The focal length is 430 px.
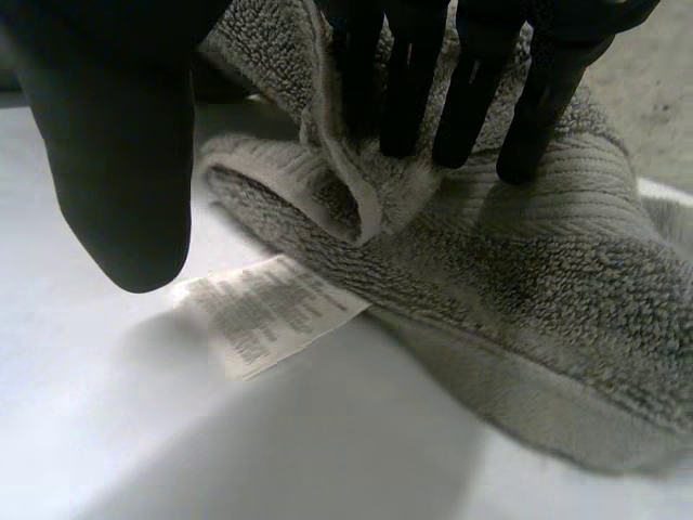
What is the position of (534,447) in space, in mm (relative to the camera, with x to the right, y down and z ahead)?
(55, 55, 122)

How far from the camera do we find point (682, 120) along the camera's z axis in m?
0.476

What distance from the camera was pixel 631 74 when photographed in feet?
1.603

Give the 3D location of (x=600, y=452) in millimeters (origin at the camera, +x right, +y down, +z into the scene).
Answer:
(71, 54, 116)

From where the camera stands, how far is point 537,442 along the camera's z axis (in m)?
0.120

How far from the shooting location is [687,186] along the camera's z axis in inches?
19.38

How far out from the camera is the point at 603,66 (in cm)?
50.1

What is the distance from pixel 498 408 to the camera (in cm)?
12.2

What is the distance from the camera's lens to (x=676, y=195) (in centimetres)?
47.4

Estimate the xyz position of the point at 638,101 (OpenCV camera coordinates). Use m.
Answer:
(0.345, -0.181, 0.493)

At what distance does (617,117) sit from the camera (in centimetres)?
50.8

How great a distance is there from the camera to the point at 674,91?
472 mm
